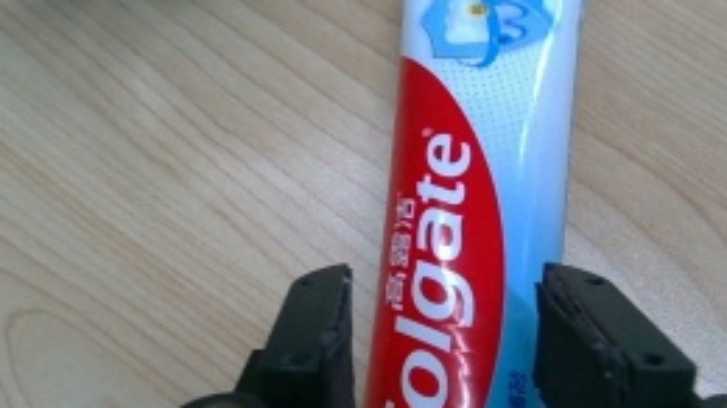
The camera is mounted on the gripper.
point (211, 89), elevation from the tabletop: 0.0 cm
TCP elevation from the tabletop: 3.9 cm
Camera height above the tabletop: 14.8 cm
